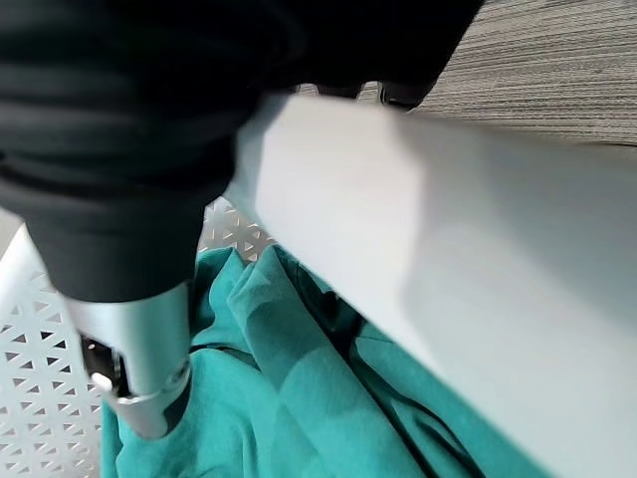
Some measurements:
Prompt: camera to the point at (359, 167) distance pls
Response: 5.4 cm

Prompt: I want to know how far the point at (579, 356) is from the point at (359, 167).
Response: 4.0 cm

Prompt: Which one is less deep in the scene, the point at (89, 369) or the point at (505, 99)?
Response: the point at (89, 369)

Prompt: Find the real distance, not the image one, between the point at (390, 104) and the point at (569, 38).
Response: 74.6 cm

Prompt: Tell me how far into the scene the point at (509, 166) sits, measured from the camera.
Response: 4.4 cm

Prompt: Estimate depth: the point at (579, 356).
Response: 3.9 cm

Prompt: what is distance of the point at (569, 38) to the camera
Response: 57.5 cm

